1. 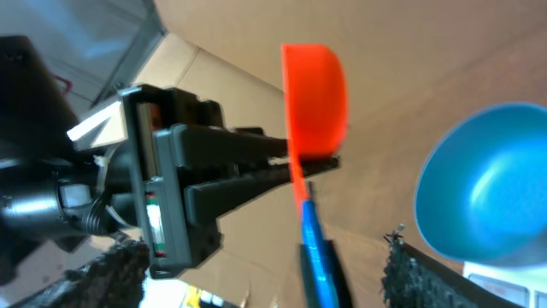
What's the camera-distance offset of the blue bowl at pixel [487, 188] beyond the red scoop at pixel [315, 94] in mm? 202 millimetres
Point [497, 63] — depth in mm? 461 millimetres
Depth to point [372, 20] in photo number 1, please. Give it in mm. 523 millimetres
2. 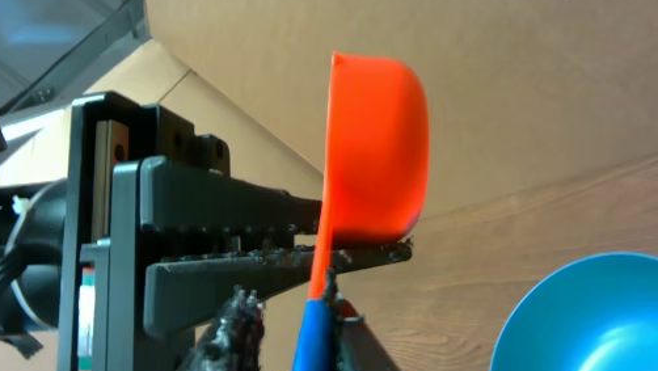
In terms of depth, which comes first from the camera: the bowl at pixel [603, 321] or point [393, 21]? the bowl at pixel [603, 321]
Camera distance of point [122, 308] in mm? 112 millimetres
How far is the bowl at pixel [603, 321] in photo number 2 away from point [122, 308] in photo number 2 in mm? 379 millimetres
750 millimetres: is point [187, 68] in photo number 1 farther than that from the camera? yes
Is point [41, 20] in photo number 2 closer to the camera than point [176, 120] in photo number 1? no
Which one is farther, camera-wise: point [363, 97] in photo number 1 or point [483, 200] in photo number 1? point [363, 97] in photo number 1
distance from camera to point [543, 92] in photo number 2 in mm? 512 millimetres
